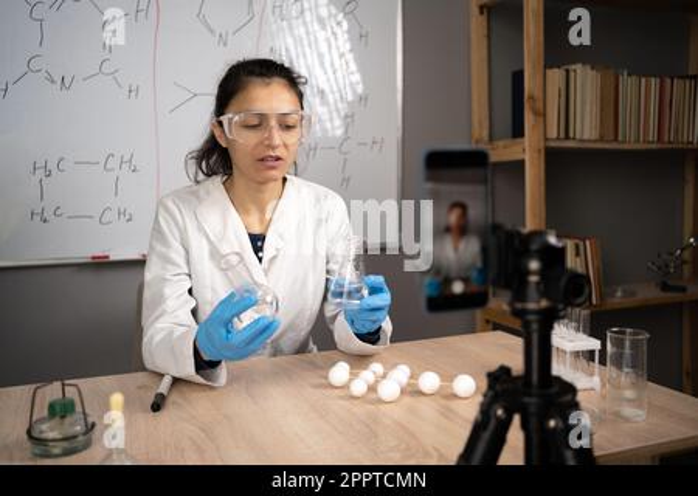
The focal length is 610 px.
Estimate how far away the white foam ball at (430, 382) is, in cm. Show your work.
Opposite edges: (417, 382), (440, 382)
Real span ≈ 4.2 cm
Span in pixels = 440 − 417 = 23 px
Distance = focal length × real span ÷ span in pixels = 610 × 4.2 ÷ 23 = 111.4 cm
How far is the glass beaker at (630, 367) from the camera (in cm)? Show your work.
Opposite edges: (628, 327), (624, 418)
Real span ≈ 15.1 cm
Span in pixels = √((628 − 624)² + (418 − 327)²) = 91 px
Distance = focal length × real span ÷ span in pixels = 610 × 15.1 ÷ 91 = 101.2 cm
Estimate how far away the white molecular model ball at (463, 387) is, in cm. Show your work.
Opposite edges: (451, 386), (476, 386)
Real span ≈ 4.5 cm
Span in pixels = 476 − 451 = 25 px
Distance = focal length × real span ÷ span in pixels = 610 × 4.5 ÷ 25 = 109.8 cm
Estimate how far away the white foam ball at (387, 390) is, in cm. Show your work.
Opposite edges: (376, 390), (401, 390)
Real span ≈ 4.3 cm
Span in pixels = 401 − 376 = 25 px
Distance = focal length × real span ÷ span in pixels = 610 × 4.3 ÷ 25 = 104.9 cm
